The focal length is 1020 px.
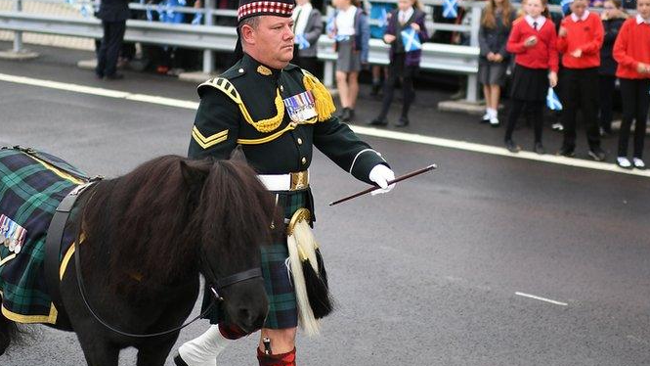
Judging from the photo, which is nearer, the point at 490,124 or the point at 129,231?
the point at 129,231

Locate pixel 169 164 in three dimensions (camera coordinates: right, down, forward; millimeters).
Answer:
(-606, -71, 3966)

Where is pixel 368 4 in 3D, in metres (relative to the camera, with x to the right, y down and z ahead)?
(0.68, -2.75, 15.93)

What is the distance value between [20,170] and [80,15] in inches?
643

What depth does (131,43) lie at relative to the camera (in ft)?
61.8

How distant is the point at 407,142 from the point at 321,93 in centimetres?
743

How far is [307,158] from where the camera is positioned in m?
4.87

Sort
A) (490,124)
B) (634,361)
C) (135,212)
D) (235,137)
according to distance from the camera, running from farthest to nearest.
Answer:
(490,124) → (634,361) → (235,137) → (135,212)

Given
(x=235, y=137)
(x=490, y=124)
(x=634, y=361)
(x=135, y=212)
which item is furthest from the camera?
(x=490, y=124)

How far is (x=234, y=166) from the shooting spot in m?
3.85

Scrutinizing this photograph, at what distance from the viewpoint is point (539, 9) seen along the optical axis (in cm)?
1243

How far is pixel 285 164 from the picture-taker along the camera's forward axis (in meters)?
4.80

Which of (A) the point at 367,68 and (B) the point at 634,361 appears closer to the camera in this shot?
(B) the point at 634,361

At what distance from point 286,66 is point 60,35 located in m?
15.8

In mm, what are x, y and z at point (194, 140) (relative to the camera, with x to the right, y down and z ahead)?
(-599, -195, 4661)

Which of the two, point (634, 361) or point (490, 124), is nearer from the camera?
point (634, 361)

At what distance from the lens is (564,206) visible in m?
9.66

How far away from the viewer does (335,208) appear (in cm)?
935

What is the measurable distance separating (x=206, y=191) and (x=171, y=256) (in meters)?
0.30

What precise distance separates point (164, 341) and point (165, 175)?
33.0 inches

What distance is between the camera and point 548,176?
35.8ft

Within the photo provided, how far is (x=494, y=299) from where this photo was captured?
7.05 m

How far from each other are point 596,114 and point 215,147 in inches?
327
